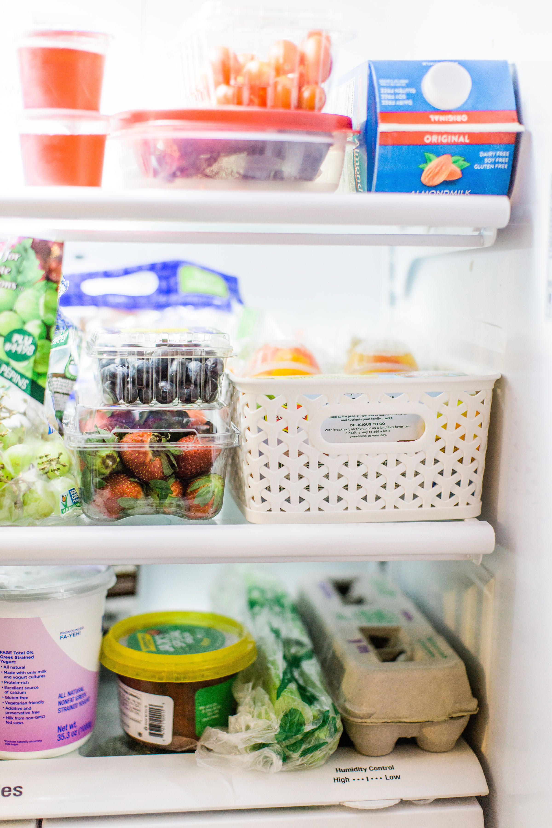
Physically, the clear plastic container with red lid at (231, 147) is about 16 cm in length.
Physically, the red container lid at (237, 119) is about 16 cm in length.
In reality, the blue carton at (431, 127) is 9 cm wide.
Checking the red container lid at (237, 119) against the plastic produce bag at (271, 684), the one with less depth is the red container lid.
